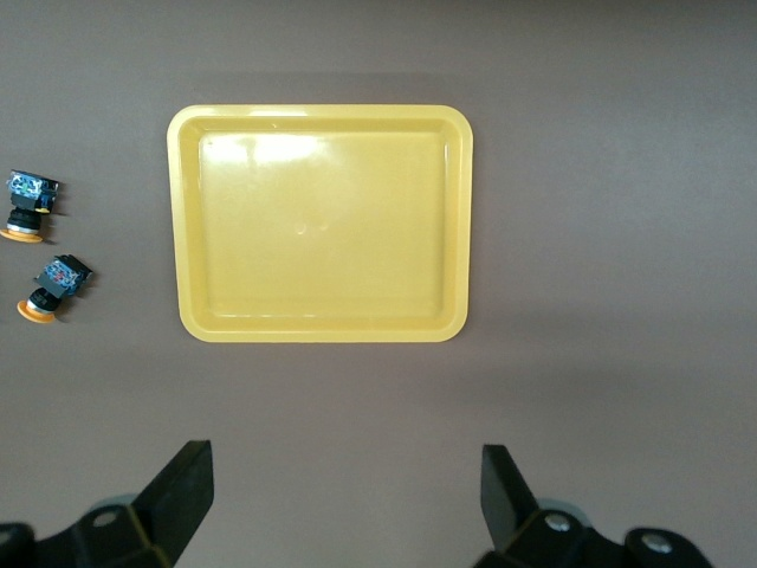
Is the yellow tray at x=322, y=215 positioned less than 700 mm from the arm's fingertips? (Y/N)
Y
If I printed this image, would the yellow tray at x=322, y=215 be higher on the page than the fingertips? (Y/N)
Y
